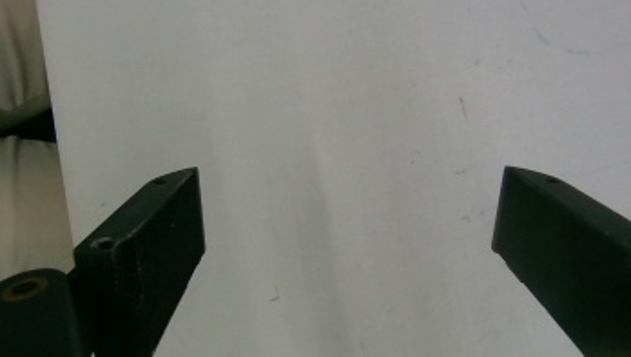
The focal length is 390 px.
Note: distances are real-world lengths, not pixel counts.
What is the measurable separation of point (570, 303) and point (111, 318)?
8.7 centimetres

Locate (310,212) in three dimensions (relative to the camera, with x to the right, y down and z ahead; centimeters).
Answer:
(-0.3, 1.9, 22.1)

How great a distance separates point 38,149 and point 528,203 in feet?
1.43

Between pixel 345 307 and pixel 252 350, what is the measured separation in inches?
2.11

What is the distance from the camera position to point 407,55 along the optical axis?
0.787ft

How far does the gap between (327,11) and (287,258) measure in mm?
152

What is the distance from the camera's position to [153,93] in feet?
0.75

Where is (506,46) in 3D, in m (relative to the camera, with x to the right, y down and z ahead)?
(0.120, -0.083, 0.244)

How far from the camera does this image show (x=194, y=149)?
0.22 m

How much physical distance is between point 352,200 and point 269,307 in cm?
7.4

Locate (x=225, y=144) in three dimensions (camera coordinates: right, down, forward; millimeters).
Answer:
(-51, -20, 225)

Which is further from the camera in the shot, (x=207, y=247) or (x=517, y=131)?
(x=517, y=131)

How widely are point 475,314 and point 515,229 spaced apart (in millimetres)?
143

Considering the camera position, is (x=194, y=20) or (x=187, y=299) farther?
(x=194, y=20)

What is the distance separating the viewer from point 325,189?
0.733ft

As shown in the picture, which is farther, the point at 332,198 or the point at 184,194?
the point at 332,198

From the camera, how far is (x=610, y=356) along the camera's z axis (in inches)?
2.83

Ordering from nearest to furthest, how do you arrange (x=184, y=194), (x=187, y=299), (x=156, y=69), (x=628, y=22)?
(x=184, y=194) < (x=187, y=299) < (x=156, y=69) < (x=628, y=22)

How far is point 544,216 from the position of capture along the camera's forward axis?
0.08 meters

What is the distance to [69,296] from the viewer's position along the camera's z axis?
6.2 centimetres

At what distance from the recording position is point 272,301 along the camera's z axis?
212 millimetres

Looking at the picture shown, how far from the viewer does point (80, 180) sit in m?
0.22

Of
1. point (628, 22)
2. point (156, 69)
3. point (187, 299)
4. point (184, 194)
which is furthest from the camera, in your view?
point (628, 22)
